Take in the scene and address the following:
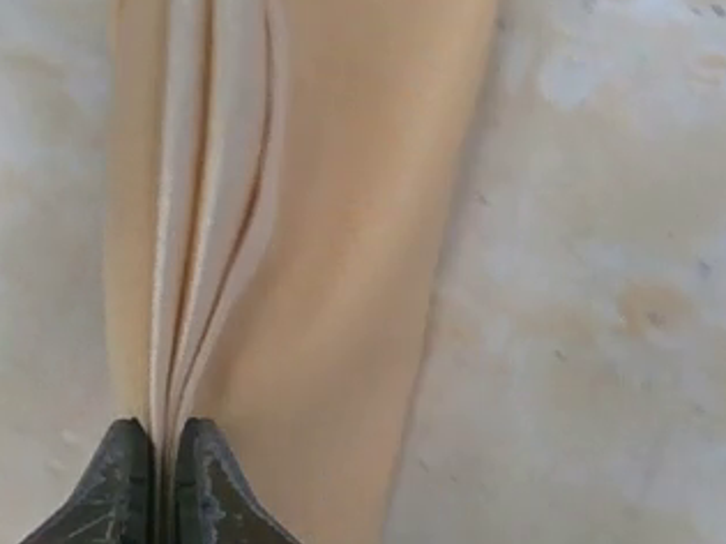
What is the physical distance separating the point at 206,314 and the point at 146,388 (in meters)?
0.015

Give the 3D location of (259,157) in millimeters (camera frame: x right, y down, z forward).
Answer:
(-18, -19, 165)

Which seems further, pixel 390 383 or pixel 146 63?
pixel 390 383

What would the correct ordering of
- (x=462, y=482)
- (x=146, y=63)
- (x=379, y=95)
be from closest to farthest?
(x=146, y=63), (x=379, y=95), (x=462, y=482)

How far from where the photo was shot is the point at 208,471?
0.118 metres

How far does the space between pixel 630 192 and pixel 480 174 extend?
32 mm

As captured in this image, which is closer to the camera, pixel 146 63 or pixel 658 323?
pixel 146 63

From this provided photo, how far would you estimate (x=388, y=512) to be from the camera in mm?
209

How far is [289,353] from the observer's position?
0.163 meters

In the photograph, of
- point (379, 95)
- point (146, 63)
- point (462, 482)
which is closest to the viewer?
point (146, 63)

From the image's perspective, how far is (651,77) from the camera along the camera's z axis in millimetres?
239

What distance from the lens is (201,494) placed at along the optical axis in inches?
4.32

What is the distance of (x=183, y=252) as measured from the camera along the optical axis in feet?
0.483

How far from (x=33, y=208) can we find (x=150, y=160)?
87mm

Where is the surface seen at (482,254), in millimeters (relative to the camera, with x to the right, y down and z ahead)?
(25, -4, 227)

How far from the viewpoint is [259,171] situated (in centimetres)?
16.5

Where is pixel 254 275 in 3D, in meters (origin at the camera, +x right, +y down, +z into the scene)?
(-0.018, 0.001, 0.159)

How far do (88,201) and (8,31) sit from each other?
0.171 ft

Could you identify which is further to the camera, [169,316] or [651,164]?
[651,164]

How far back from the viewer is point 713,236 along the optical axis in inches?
8.98

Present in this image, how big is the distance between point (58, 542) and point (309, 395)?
0.078 metres

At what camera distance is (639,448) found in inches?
8.48
